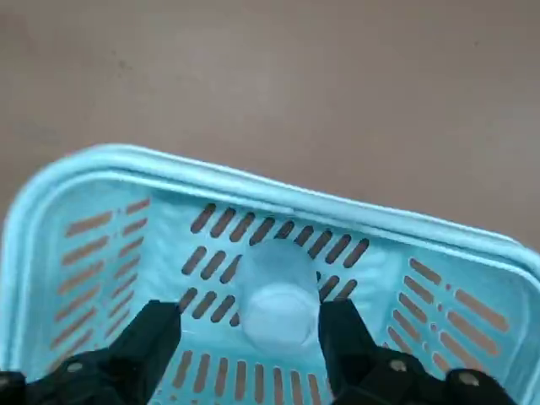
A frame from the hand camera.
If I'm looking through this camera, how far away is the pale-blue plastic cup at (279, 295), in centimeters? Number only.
22.1
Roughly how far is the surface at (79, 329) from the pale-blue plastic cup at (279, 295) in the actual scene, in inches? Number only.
5.1
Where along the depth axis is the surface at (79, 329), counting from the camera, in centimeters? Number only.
20.8
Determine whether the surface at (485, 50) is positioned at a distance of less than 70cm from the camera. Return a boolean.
True
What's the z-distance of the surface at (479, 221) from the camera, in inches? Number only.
12.4
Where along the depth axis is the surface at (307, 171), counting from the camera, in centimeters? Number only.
30.0
